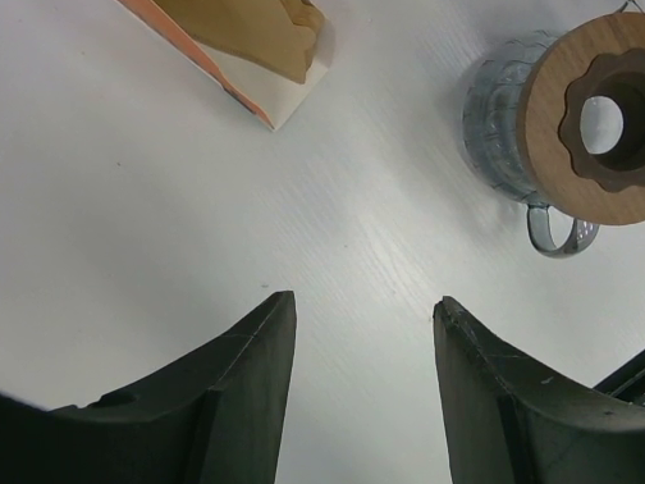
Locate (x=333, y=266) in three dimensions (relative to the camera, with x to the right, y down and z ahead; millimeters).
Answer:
(8, 17, 346)

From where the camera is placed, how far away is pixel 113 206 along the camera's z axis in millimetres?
335

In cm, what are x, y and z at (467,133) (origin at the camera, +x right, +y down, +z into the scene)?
(9.3, -6.9, 31.5)

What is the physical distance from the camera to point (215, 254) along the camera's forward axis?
342mm

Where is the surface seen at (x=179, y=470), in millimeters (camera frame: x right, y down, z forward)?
(-18, 28, 63)

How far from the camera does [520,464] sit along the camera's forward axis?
0.211 ft

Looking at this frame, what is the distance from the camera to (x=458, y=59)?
32.2 centimetres

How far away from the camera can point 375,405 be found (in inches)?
14.40

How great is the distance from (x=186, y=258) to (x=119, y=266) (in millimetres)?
44

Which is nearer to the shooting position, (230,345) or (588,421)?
(588,421)

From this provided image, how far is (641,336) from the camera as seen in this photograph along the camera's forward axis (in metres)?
0.362

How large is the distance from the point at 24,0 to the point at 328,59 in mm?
184

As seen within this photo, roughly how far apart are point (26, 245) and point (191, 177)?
0.116m

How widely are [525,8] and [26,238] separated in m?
0.358

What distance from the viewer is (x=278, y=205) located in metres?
0.337

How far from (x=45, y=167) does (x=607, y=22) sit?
33.0cm

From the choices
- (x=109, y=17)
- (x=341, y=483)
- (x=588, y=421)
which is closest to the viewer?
(x=588, y=421)

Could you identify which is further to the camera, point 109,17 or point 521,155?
point 109,17

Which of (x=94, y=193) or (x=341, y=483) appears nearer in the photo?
(x=94, y=193)

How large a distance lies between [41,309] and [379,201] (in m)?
0.238

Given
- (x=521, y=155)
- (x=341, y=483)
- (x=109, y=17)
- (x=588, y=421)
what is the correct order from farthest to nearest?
(x=341, y=483) → (x=109, y=17) → (x=521, y=155) → (x=588, y=421)

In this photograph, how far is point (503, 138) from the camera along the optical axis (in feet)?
0.925

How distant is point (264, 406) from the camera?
0.110 meters
